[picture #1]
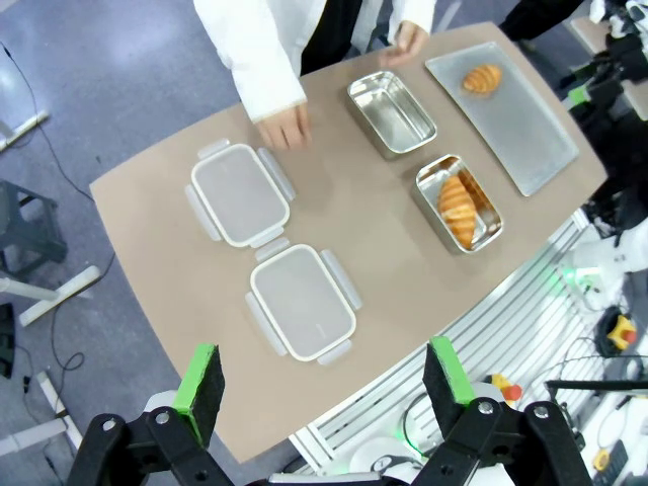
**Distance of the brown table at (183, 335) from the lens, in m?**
0.590 m

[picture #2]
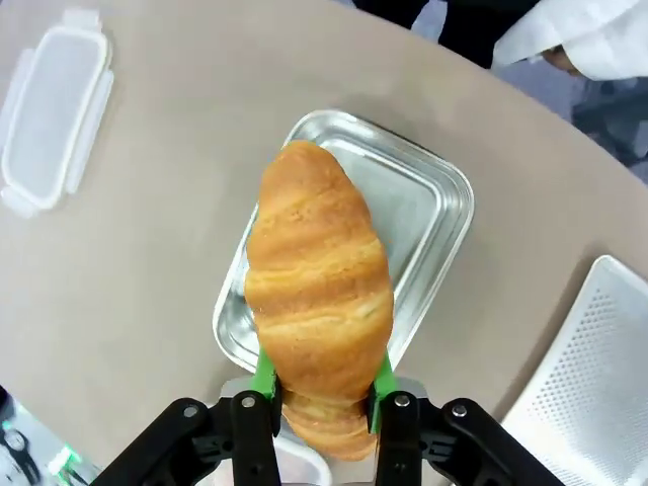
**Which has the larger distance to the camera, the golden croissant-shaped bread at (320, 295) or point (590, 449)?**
point (590, 449)

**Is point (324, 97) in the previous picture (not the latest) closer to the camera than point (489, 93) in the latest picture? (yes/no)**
no

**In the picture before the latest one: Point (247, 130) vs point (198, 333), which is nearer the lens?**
point (198, 333)

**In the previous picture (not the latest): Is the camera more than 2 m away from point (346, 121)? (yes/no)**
no

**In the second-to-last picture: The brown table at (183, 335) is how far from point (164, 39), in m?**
1.863 m

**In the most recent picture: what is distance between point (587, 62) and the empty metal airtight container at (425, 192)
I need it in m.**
0.219 m

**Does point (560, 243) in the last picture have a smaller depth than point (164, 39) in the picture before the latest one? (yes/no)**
yes

